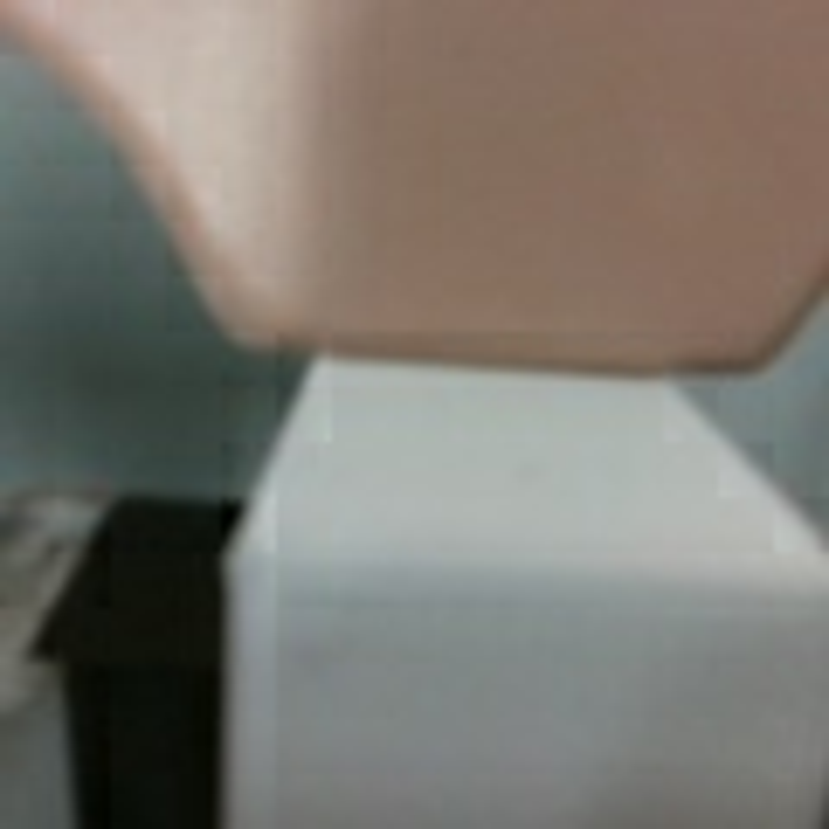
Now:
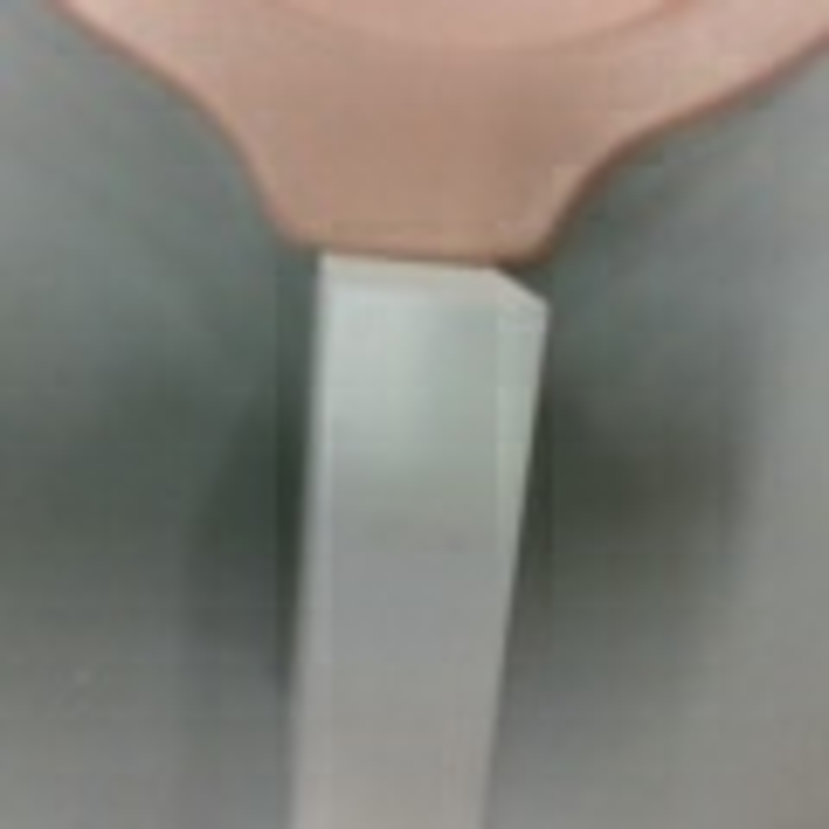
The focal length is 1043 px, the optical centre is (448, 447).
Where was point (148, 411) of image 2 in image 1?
[73, 385]
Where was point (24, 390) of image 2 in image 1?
out of view
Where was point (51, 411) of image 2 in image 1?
out of view
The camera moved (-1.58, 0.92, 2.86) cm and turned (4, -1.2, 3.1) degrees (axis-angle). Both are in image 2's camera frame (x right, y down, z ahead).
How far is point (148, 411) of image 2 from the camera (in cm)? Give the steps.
Same point in image 1: (73, 385)
Lens distortion: small
Corrected for the turn = (73, 385) rotated by (-4, 1.2, -3.1) degrees = (97, 478)
Shift in y = 478 - 411 = 67 px
Pixels from centre = 478 - 447 = 31 px
Depth = (focal length * move down - pixels from centre * move ahead) / shift = (1043 * 0.92 - 31 * 2.86) / 67 = (959.56 - 88.66) / 67 = 870.9 / 67 = 13.0 cm
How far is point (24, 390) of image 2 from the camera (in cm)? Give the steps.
Same point in image 1: out of view, so can't triangulate
Depth ~ 13.0 cm
